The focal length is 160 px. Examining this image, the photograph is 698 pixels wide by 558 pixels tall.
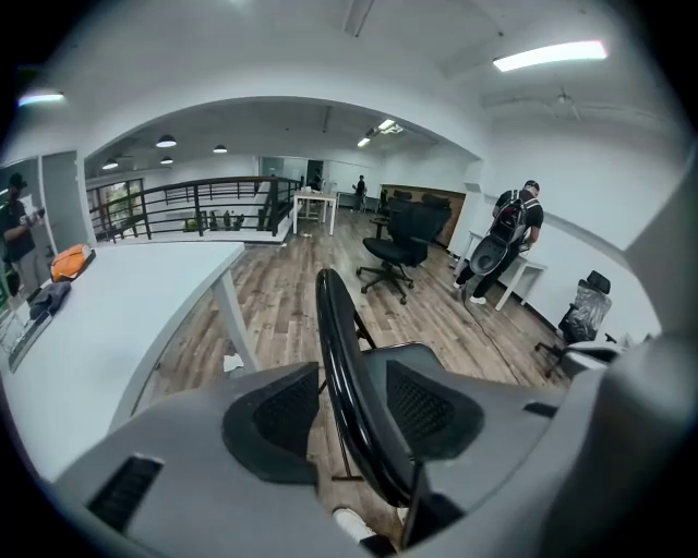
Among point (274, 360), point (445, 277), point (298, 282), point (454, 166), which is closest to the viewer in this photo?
point (274, 360)

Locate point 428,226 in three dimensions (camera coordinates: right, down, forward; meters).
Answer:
(0.794, -0.574, 1.561)

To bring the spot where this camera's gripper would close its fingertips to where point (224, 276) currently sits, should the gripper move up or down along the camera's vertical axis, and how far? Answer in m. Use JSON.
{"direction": "up", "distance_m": 0.069}

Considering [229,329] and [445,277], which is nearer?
[229,329]

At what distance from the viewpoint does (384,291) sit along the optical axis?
1.769 meters

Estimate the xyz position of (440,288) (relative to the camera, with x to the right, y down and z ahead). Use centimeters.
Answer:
(117.6, 8.7, 202.3)

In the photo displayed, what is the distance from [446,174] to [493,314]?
12.129ft

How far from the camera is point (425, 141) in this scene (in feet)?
12.645

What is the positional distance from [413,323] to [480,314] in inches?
39.28

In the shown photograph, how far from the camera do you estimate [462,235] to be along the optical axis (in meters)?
3.180

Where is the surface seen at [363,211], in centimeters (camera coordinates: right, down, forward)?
(53.1, -291.0, 654.3)

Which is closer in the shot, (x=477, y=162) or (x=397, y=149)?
(x=477, y=162)

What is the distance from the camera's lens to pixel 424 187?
4.367 m

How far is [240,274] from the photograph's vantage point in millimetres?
1657

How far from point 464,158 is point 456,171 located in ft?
1.201

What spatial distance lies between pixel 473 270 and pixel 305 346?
1.838 m

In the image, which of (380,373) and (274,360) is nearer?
(380,373)

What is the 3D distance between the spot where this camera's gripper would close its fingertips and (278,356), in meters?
1.038

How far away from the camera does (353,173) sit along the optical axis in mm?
5658

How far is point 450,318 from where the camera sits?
4.953 ft

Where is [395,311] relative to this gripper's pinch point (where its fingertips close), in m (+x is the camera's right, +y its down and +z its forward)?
(0.408, 0.224, 1.394)

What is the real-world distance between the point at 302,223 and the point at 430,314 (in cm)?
359.2

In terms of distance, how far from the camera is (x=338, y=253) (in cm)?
251.1

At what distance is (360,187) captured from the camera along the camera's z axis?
593.6 centimetres

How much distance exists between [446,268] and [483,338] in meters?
1.665

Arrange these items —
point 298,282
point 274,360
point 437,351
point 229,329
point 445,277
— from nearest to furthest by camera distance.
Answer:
1. point 229,329
2. point 274,360
3. point 437,351
4. point 298,282
5. point 445,277

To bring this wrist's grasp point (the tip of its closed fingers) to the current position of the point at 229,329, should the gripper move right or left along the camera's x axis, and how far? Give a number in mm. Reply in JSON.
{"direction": "left", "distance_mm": 442}
